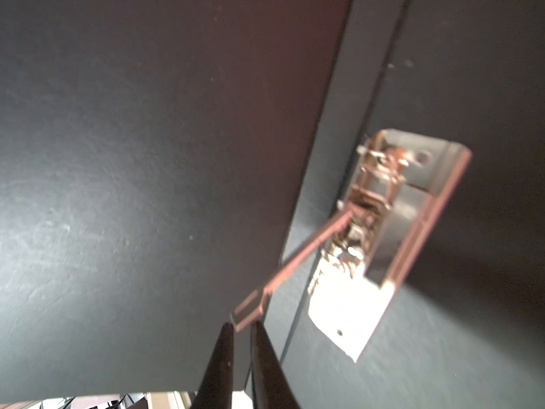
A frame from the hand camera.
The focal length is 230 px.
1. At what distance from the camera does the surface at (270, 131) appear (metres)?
0.118 metres
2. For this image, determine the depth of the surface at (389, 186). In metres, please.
0.100 metres
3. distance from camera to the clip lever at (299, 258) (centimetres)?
11.8 centimetres
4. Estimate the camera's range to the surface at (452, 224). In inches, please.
3.6 inches
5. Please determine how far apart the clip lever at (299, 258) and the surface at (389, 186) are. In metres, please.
0.050 metres
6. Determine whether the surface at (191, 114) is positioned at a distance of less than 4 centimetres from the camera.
nope
